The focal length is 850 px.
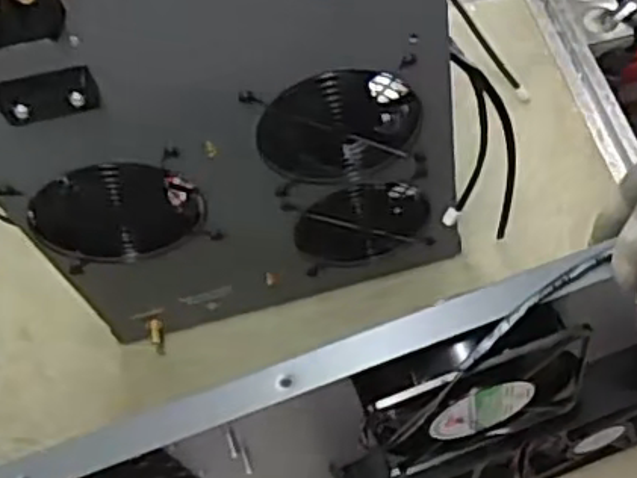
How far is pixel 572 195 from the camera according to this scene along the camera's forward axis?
78.5cm

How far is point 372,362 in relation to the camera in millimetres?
400

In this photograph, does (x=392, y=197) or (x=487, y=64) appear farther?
(x=487, y=64)

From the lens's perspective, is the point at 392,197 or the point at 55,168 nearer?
the point at 55,168

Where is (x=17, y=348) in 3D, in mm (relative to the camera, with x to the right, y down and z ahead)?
(-258, 98, 799)

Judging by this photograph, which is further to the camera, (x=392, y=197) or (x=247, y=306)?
(x=247, y=306)

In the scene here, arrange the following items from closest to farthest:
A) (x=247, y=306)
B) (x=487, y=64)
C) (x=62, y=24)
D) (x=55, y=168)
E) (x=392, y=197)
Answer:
(x=62, y=24), (x=55, y=168), (x=392, y=197), (x=247, y=306), (x=487, y=64)

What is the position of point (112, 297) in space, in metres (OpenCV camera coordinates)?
(-0.158, 0.047, 0.709)

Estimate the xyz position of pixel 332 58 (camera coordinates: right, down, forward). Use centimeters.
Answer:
(1.0, -11.1, 53.3)

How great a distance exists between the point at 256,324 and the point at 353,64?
306mm

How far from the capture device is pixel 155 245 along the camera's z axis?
2.159 ft

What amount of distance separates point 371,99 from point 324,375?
0.771 ft

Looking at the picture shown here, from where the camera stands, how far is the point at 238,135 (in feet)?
1.88

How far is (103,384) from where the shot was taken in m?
0.78

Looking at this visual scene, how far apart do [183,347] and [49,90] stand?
0.32 metres

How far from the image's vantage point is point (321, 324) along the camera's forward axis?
77.6cm

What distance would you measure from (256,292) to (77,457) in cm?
35.4

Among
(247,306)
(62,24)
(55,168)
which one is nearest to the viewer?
(62,24)

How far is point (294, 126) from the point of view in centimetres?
57.8

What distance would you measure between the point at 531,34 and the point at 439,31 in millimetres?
401

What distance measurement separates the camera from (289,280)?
0.74 metres

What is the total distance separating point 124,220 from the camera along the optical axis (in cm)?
63.2

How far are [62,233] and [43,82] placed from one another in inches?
5.95
